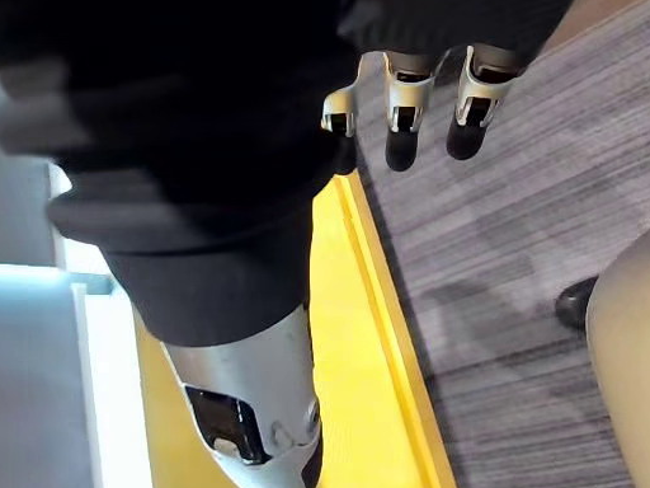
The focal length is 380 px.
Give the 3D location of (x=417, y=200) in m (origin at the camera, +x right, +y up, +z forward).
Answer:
(0.160, 0.076, 0.659)

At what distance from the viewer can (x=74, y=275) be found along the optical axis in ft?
3.15

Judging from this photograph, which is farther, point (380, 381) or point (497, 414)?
point (497, 414)

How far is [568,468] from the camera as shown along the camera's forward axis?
0.49 metres

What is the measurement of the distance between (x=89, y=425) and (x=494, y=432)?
2.772 feet

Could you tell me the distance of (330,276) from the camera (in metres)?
0.49

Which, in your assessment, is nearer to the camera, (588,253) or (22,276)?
(588,253)

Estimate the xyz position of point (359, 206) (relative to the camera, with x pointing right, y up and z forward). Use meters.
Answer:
(0.048, 0.050, 0.514)

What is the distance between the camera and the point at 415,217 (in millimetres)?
656

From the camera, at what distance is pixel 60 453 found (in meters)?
0.81

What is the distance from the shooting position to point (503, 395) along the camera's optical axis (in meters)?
0.54

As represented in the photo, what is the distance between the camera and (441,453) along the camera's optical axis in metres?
0.43

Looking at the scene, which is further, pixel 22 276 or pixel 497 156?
pixel 22 276

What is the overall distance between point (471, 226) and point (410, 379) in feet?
0.93

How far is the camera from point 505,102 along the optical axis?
60.4 centimetres

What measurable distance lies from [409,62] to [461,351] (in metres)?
0.53

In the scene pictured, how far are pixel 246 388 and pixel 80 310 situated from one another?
105.8cm

